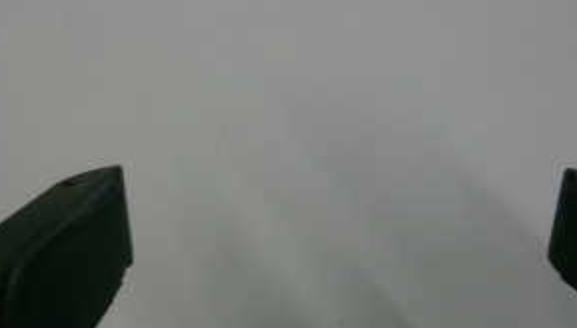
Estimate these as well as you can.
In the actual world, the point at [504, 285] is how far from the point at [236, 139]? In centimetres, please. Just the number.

11.0

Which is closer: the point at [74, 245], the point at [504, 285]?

point at [74, 245]

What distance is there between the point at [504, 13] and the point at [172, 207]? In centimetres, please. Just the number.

17.8

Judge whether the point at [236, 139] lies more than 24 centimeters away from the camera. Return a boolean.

False

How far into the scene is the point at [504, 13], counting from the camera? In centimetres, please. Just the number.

20.6

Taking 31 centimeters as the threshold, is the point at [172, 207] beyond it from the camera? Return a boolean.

False

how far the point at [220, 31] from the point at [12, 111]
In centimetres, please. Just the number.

9.8

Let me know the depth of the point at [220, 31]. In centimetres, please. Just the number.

21.0

